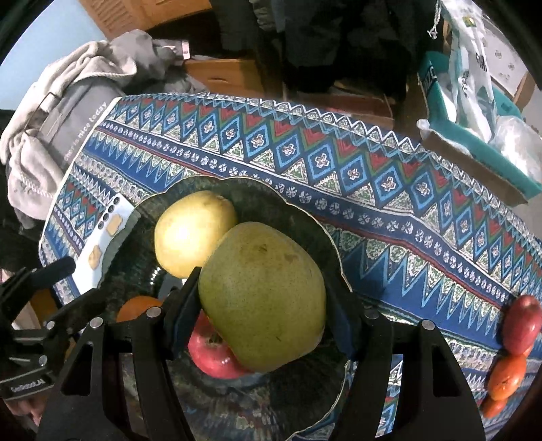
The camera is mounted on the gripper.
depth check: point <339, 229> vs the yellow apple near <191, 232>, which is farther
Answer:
point <339, 229>
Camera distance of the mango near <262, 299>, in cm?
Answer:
7.8
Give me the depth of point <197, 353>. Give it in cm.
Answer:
11.5
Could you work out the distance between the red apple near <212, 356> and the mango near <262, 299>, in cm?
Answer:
7.5
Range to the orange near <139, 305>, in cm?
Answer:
14.8
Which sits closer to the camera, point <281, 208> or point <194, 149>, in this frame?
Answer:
point <281, 208>
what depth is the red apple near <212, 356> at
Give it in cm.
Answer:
11.3
